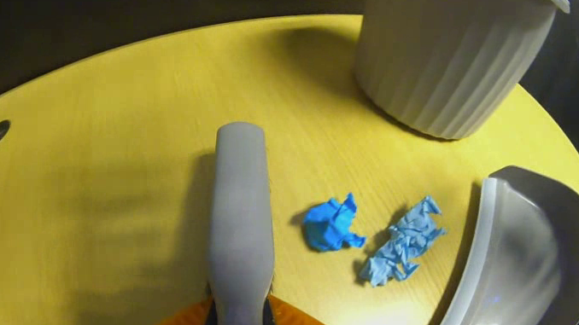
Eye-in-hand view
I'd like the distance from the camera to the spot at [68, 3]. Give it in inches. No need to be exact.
approx. 7 inches
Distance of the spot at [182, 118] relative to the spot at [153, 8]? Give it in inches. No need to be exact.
approx. 8 inches
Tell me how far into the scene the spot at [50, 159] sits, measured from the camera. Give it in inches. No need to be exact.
approx. 7 inches
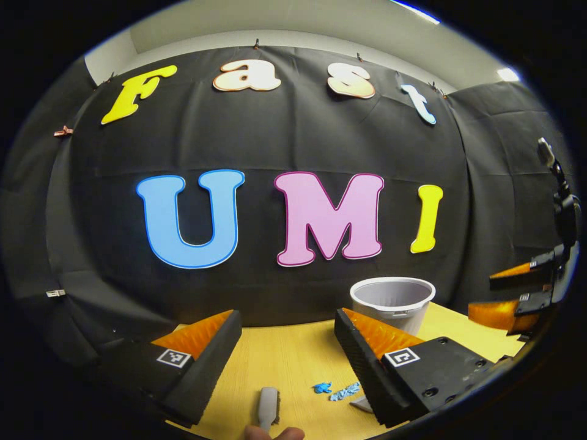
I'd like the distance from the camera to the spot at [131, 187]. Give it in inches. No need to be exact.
approx. 17 inches
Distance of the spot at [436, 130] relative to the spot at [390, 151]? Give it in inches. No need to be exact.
approx. 14 inches
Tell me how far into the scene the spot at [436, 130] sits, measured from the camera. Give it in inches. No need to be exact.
approx. 23 inches
